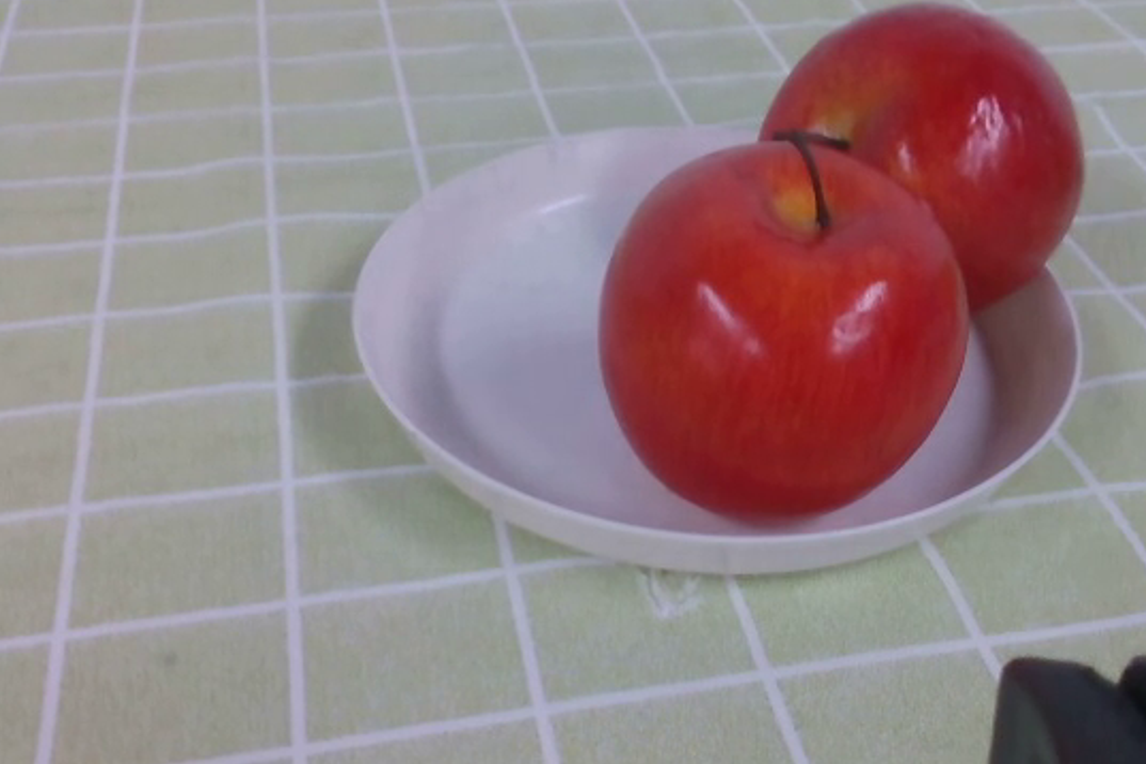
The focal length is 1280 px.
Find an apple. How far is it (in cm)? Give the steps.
Position in the image: (940, 97)
Edges: (829, 34), (1064, 231)
Apparent size = sqrt((1064 - 829)^2 + (231 - 34)^2) = 307 px
Actual size: about 7.7 cm
Distance from the camera = focal length * actual size / apparent size = 1280 * 7.7 / 307 = 32.1 cm
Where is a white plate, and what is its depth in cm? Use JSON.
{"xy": [479, 289], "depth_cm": 36.8}
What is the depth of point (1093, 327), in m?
0.362
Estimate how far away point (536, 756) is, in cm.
25.5
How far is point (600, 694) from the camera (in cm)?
26.6
